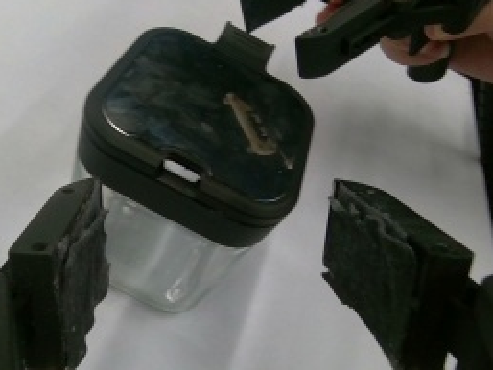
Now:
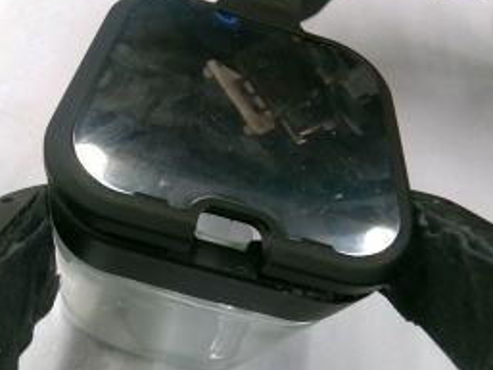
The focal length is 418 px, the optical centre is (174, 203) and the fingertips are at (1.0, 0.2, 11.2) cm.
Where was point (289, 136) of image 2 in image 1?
[233, 129]
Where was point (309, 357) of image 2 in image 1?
[245, 321]
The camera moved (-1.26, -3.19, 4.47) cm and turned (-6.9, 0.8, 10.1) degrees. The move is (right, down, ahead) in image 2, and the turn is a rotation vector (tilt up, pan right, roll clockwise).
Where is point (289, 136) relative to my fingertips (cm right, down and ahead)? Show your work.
In image 1: (233, 129)
Lens distortion: small
With the camera's turn undone = (233, 129) rotated by (6.9, -0.8, -10.1) degrees = (210, 67)
Disparity in x = 210 − 289 = -79 px
Pixels from centre = 210 − 174 = 36 px
Depth = (focal length × move right − pixels from centre × move ahead) ÷ disparity = (418 × (-1.26) − 36 × 4.47) ÷ (-79) = (-526.68 − 160.92) ÷ (-79) = -687.6 ÷ (-79) = 8.7 cm
Right of the camera = (x − centre x) × depth ÷ focal length = (289 − 174) × 8.7 ÷ 418 = 2.4 cm
Down from the camera = (y − centre y) × depth ÷ focal length = (136 − 203) × 8.7 ÷ 418 = -1.4 cm
Offset = (right, down, depth) − fingertips = (2.4, -1.4, 8.7) − (1.0, 0.2, 11.2) = (1.4, -1.6, -2.5) cm
Would the fingertips close on that exact spot? no
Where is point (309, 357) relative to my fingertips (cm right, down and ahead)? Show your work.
In image 1: (245, 321)
Lens distortion: small
With the camera's turn undone = (245, 321) rotated by (6.9, -0.8, -10.1) degrees = (252, 255)
Disparity in y = 255 − 357 = -102 px
Pixels from centre = 255 − 203 = 52 px
Depth = (focal length × move down − pixels from centre × move ahead) ÷ disparity = (418 × (-3.19) − 52 × 4.47) ÷ (-102) = (-1333.42 − 232.44) ÷ (-102) = -1565.86 ÷ (-102) = 15.4 cm
Right of the camera = (x − centre x) × depth ÷ focal length = (309 − 174) × 15.4 ÷ 418 = 5.0 cm
Down from the camera = (y − centre y) × depth ÷ focal length = (357 − 203) × 15.4 ÷ 418 = 5.7 cm
Offset = (right, down, depth) − fingertips = (5.0, 5.7, 15.4) − (1.0, 0.2, 11.2) = (4.0, 5.5, 4.2) cm
Would the fingertips close on that exact spot? no
